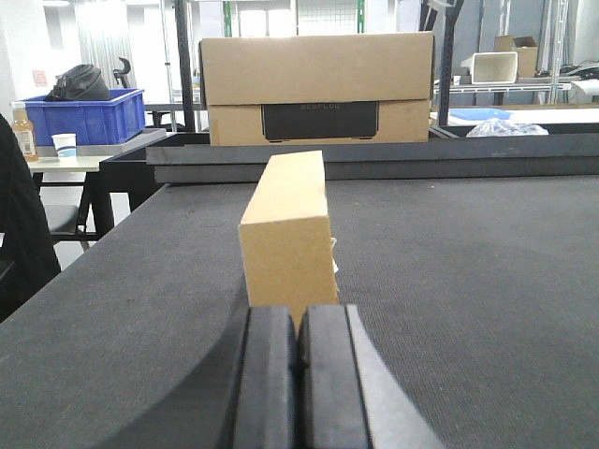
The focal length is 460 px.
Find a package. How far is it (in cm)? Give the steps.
Location: (288, 229)
Edges: (240, 247), (331, 236)
Apparent size = sqrt((331 - 240)^2 + (247 - 236)^2) = 92 px
Actual size: about 5.3 cm
Distance = focal length * actual size / apparent size = 460 * 5.3 / 92 = 26.5 cm
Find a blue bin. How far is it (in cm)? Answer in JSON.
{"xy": [85, 114], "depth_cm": 152.3}
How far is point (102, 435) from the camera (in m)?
0.310
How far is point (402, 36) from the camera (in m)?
0.914
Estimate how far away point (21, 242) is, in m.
0.980
